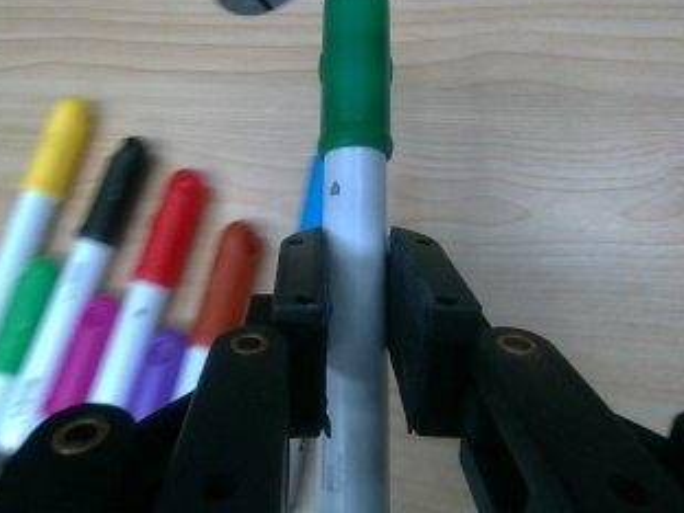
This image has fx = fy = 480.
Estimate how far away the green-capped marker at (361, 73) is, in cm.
11.7
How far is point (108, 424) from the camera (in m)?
0.061
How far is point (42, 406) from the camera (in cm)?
17.3
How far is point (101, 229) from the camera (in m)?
0.185
